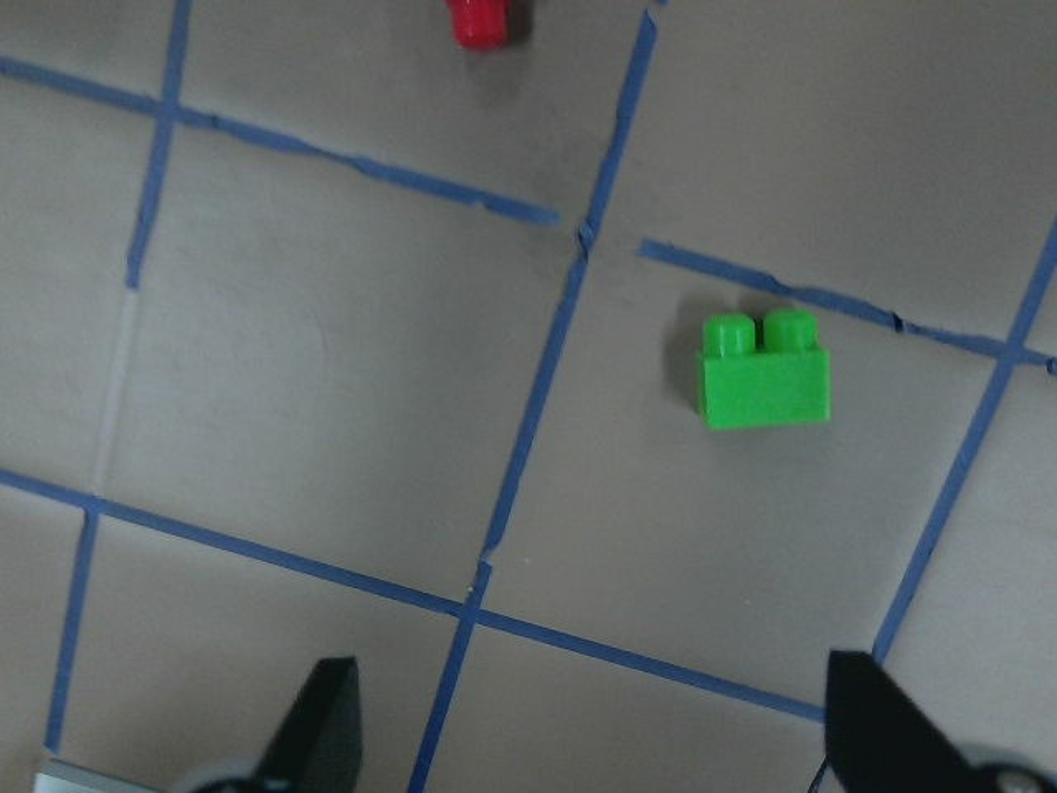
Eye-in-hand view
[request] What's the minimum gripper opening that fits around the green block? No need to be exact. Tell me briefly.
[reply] 7 centimetres or so.
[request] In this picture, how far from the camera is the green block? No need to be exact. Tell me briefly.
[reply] I'd estimate 40 centimetres.
